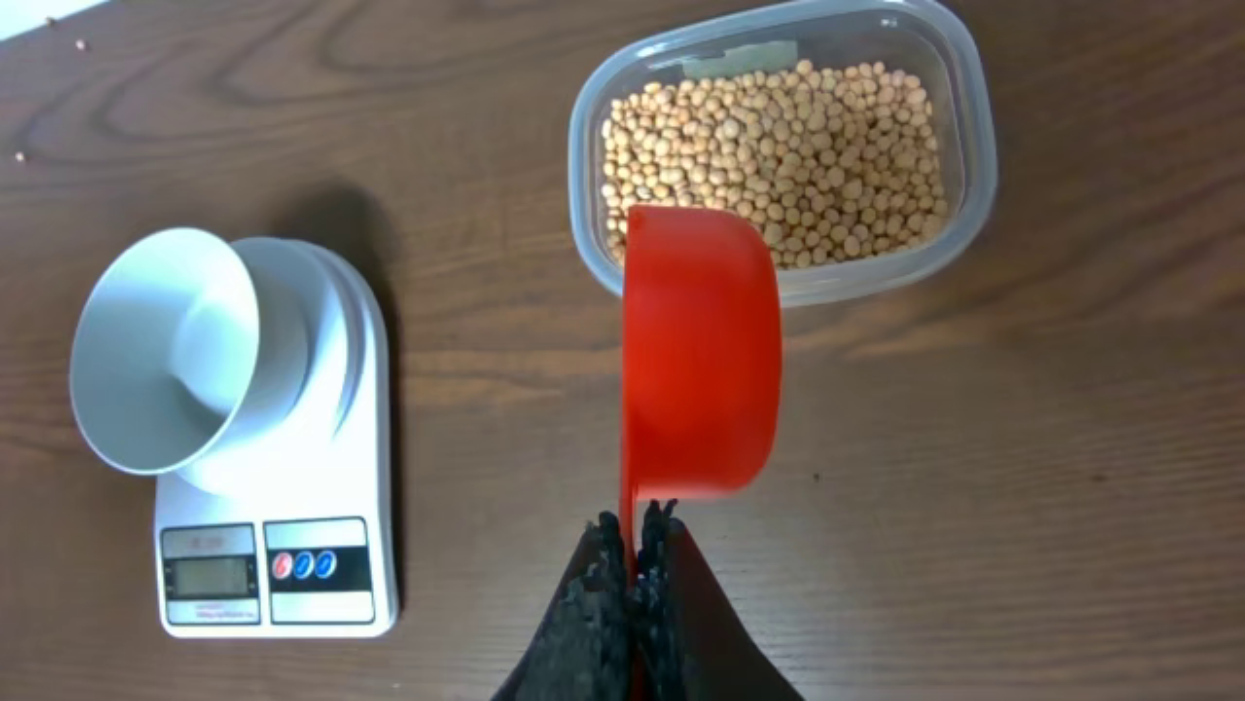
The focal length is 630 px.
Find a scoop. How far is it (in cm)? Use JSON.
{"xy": [703, 320], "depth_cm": 9.6}
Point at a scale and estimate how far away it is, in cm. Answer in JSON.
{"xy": [275, 538], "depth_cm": 34.2}
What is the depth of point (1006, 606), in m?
0.26
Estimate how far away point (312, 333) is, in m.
0.33
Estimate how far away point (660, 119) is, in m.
0.28
